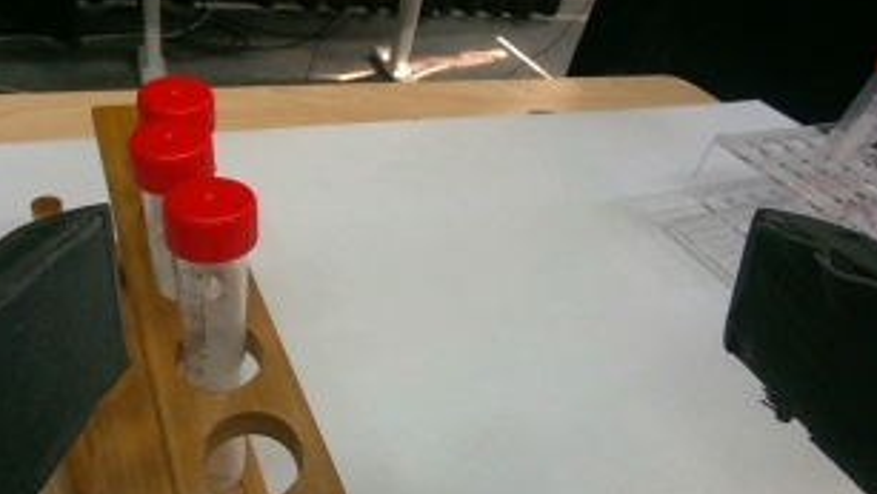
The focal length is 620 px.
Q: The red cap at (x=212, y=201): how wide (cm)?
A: Best guess: 1.9 cm.
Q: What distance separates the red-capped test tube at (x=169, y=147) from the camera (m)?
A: I'd say 0.151 m.
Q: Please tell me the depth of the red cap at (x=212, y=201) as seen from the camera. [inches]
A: About 5.3 in.
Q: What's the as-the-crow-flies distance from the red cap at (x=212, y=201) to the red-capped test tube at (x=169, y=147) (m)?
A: Around 0.025 m, point to point.
